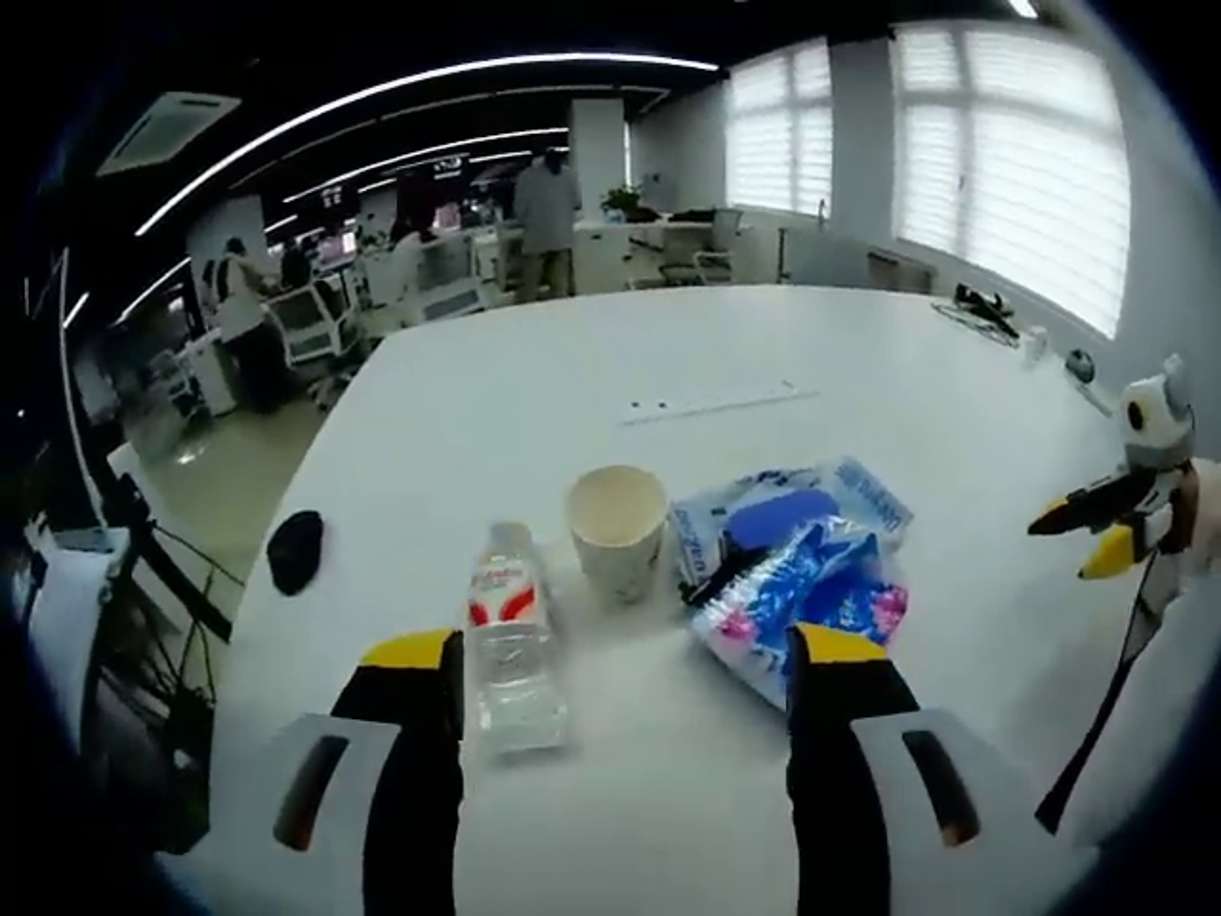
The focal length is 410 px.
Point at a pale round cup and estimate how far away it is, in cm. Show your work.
Position in the image: (617, 504)
Edges: (617, 466), (617, 602)
Apparent size = 602 - 466 = 136 px
Physical size ≈ 9.6 cm
Depth = focal length * physical size / apparent size = 410 * 9.6 / 136 = 28.9 cm
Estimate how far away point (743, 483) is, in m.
0.362
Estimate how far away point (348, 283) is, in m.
2.627
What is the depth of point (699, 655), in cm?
24.7
